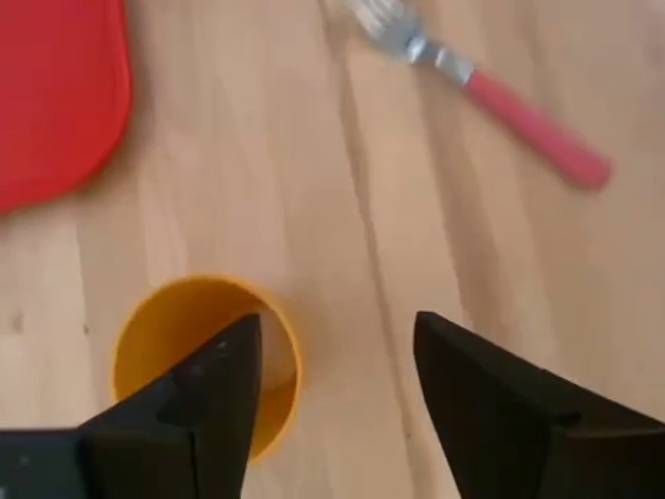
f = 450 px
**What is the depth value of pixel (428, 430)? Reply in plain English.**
I'd say 0.263 m.

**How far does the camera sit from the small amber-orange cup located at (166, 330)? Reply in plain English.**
I'd say 0.221 m.

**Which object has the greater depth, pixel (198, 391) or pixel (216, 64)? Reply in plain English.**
Pixel (216, 64) is more distant.

